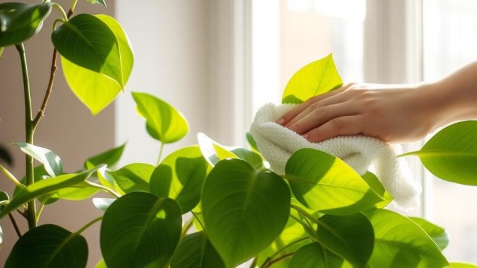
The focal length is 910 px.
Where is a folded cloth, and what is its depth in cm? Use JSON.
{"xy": [340, 148], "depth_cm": 101.6}
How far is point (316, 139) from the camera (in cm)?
104.2
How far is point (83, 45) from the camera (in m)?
0.997
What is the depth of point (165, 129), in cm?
126.2
